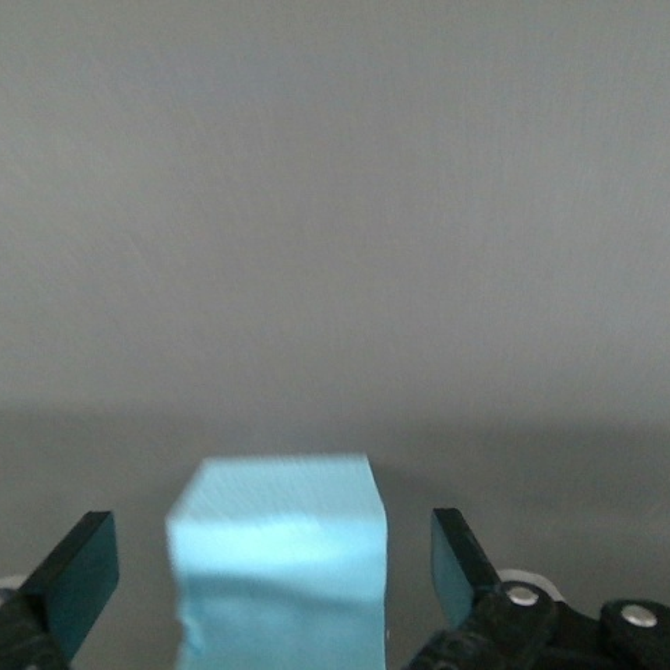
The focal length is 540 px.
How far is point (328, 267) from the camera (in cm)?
19.3
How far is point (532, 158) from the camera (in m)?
0.191
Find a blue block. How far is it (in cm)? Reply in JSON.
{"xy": [279, 559], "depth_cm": 15.9}
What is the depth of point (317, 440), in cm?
19.7
